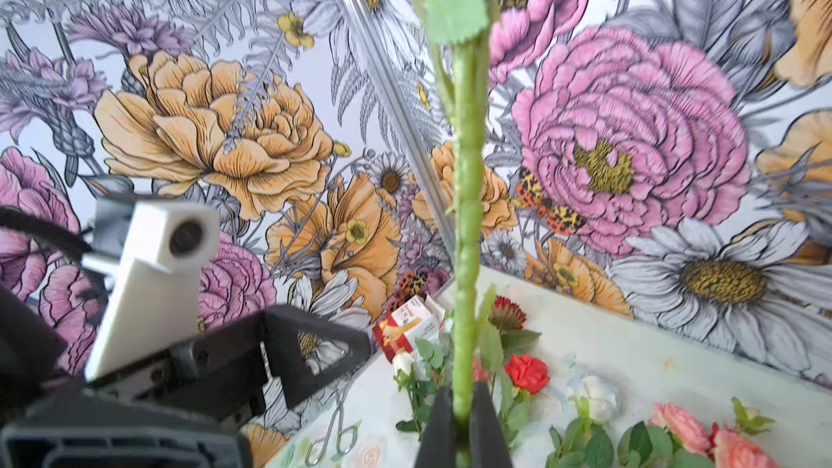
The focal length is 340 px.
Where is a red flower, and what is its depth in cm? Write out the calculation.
Position in the image: (527, 372)
Edge pixels: (509, 364), (548, 383)
Apparent size = √((548 − 509)² + (383 − 364)²) = 43 px
Physical size ≈ 6.8 cm
Distance = focal length × physical size / apparent size = 340 × 6.8 / 43 = 53.8 cm
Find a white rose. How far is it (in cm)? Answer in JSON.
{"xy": [591, 392], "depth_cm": 50.2}
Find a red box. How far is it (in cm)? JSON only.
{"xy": [410, 324], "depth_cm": 74.2}
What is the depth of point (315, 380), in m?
0.217
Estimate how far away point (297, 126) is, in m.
0.668
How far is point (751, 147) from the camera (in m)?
0.389
